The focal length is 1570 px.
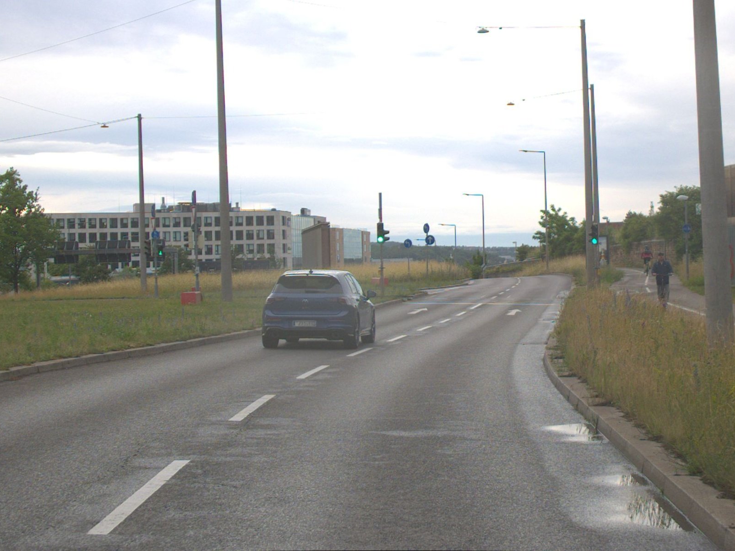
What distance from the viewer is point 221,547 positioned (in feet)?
26.3

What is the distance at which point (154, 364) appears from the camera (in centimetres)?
2117

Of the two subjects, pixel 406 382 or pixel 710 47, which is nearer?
pixel 406 382

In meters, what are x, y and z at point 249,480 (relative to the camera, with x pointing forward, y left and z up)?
(10.46, 0.79, -1.35)

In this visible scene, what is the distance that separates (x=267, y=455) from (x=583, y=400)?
538 cm

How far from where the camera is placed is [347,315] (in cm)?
2751

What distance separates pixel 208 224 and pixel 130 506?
200ft

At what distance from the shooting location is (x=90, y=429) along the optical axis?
521 inches

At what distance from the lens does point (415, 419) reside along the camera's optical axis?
14289 mm

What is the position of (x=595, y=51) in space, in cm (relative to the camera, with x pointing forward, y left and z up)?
(6822, -988, 965)

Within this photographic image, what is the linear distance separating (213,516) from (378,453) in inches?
113

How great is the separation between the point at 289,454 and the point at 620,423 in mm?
3012

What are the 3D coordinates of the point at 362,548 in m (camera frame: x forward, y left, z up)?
(8.01, 0.03, -1.38)

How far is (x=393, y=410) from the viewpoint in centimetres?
1497

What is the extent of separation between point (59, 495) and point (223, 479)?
1.16 metres

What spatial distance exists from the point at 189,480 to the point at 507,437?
11.5 ft

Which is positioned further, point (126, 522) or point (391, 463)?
point (391, 463)

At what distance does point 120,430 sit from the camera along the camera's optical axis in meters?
13.1

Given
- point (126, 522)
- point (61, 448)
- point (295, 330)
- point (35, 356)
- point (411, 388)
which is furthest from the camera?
point (295, 330)

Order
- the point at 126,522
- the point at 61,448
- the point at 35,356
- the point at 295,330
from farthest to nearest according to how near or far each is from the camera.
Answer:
the point at 295,330 → the point at 35,356 → the point at 61,448 → the point at 126,522

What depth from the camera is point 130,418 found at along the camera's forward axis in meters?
14.0

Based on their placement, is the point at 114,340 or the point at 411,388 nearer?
the point at 411,388

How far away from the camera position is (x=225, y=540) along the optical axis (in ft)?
26.7
